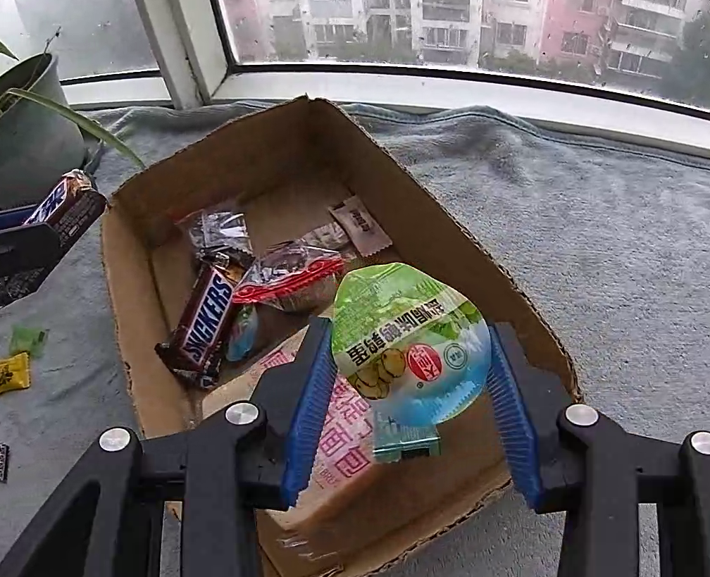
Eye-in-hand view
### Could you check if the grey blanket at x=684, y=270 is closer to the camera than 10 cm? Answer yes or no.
No.

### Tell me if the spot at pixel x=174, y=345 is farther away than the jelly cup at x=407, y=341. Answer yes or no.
Yes.

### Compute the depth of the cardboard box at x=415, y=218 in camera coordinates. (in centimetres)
23.5 cm.

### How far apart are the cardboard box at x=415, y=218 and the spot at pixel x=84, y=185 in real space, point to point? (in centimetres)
17.2 cm.

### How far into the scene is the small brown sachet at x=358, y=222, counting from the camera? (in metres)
0.281 m.

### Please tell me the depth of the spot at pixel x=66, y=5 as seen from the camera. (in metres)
0.354 m.

